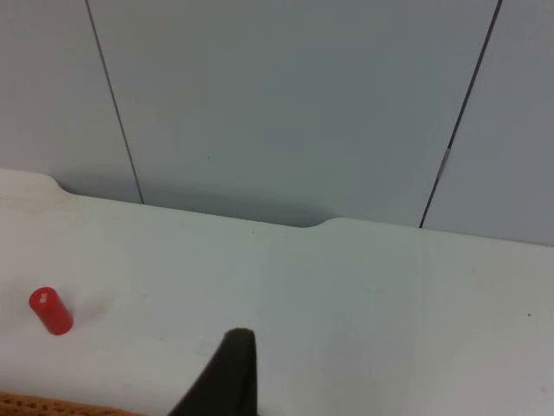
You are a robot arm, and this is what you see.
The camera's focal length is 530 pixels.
Question: need distance pixel (x=291, y=145) to the table located at (x=363, y=294)
Answer: Roughly 20.9 centimetres.

Question: What's the depth of the table located at (x=363, y=294) in this frame?
Answer: Roughly 66.7 centimetres.

Question: which is nearer, pixel (x=484, y=170) or pixel (x=238, y=225)
Answer: Pixel (x=484, y=170).

Question: Say which is more distant from the camera: pixel (x=499, y=276) or pixel (x=499, y=43).
Answer: Pixel (x=499, y=276).

Question: Is the distance from the camera to pixel (x=118, y=165) greater than the distance to pixel (x=272, y=312)?
Answer: Yes.

